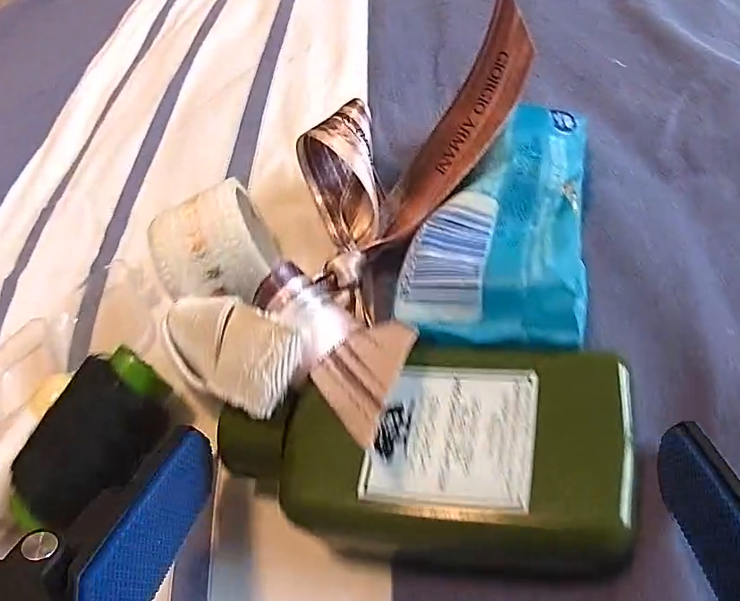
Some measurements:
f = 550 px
true distance pixel (43, 483) to pixel (57, 287): 10 cm.
pixel (57, 287) distance from viewpoint: 19 cm.
front-most of pixel (353, 532), pixel (424, 311): Pixel (353, 532).
pixel (684, 55) or pixel (43, 483) farther away: Pixel (684, 55).
pixel (424, 311) / pixel (353, 532) distance: 5 cm.
nearest pick (pixel (359, 554), pixel (23, 254)): Pixel (359, 554).
